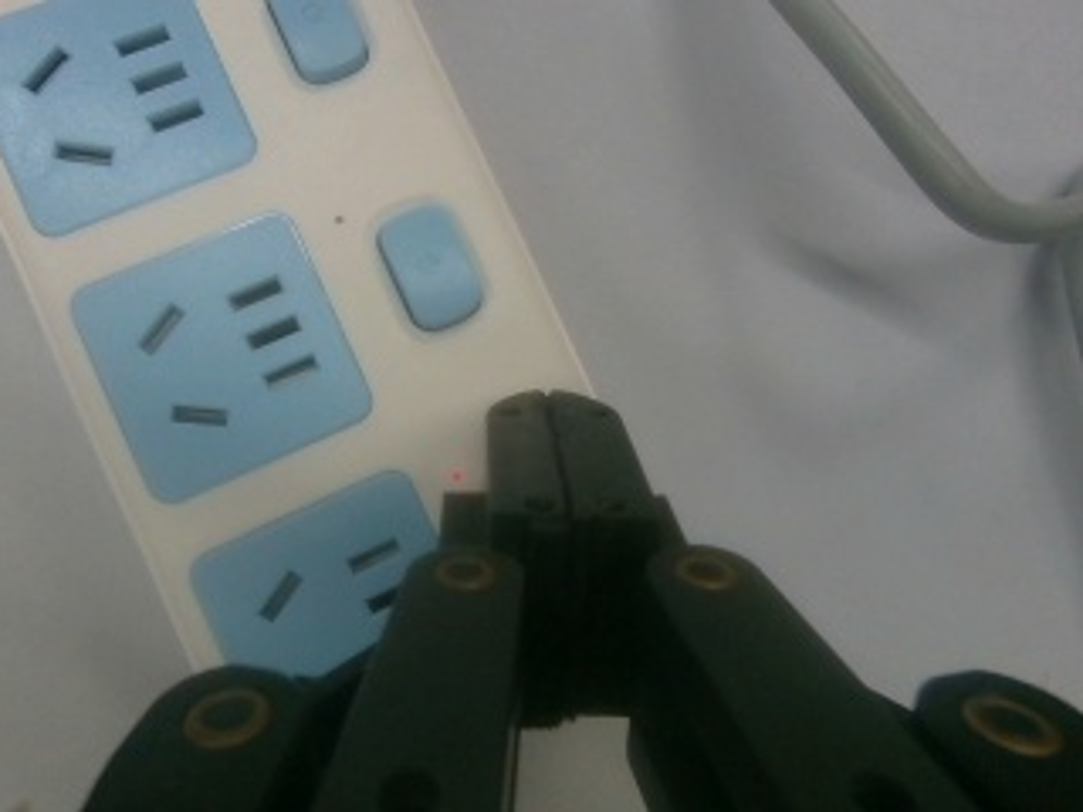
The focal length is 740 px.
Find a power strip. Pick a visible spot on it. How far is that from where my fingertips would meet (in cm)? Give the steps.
Where the fingertips would meet: at (537, 448), depth ≈ 11.2 cm
Power strip: at (221, 319), depth ≈ 10.7 cm
Forward = object depth - fingertip depth = 10.7 - 11.2 = -0.5 cm
Right of the fingertips ≈ -4.6 cm
Down from the fingertips ≈ -1.9 cm
Distance = sqrt(forward^2 + right^2 + down^2) = sqrt((-0.5)^2 + (-4.6)^2 + (-1.9)^2) = 5.0 cm
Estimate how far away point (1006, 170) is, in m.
0.157
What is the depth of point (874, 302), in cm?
15.1
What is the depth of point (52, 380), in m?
0.131
